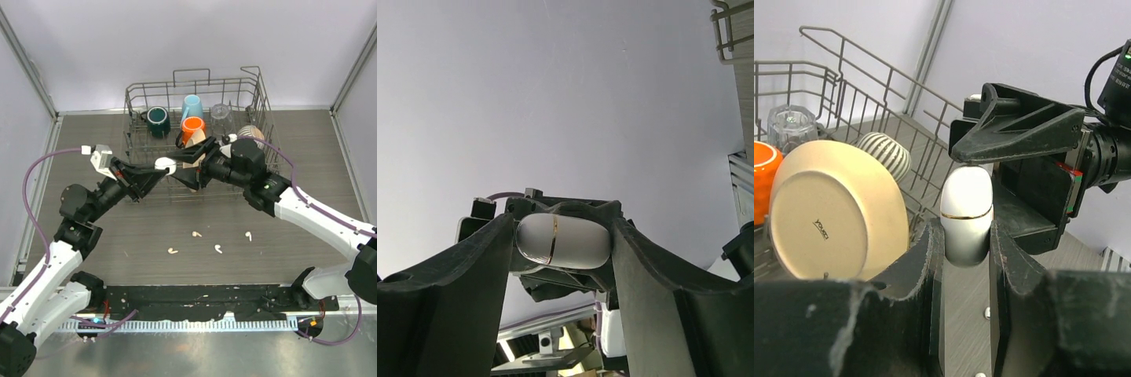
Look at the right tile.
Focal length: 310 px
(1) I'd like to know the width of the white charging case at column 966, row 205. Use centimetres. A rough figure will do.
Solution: Approx. 2 centimetres
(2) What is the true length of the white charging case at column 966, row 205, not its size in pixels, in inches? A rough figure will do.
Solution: Approx. 2 inches
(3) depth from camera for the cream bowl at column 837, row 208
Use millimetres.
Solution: Approx. 319 millimetres
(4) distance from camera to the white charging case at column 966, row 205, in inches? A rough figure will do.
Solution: Approx. 5 inches
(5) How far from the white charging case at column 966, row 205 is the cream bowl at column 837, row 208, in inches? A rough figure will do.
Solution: Approx. 9 inches
